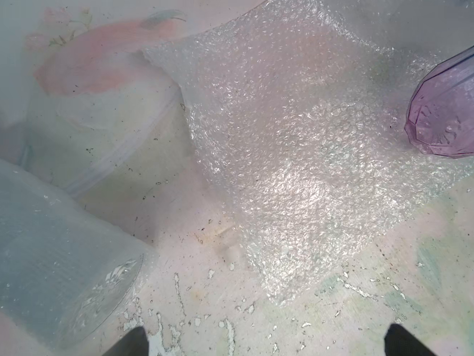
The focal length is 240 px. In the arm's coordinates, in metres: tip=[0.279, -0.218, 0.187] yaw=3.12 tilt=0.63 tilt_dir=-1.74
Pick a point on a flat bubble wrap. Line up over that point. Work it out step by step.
Flat bubble wrap: at (302, 155)
Spot straight below the gripper: (250, 264)
Offset right in the picture ≈ 0.062 m
Offset up in the picture ≈ 0.115 m
Picture right, in the arm's axes = (cos(yaw), sin(yaw)) = (cos(3.12), sin(3.12)) = (-1.000, 0.022)
Picture up, in the arm's axes = (-sin(yaw), cos(yaw)) = (-0.022, -1.000)
Move = offset right · picture right + offset up · picture up = 0.062 · (-1.000, 0.022) + 0.115 · (-0.022, -1.000) = (-0.065, -0.114) m
Target = tip + move = (0.279, -0.218) + (-0.065, -0.114) = (0.214, -0.332) m
Distance to move = √((-0.065)² + (-0.114)²) = 0.131 m
Lined up already (within 0.02 m)? 0.131 ≥ 0.02, so no
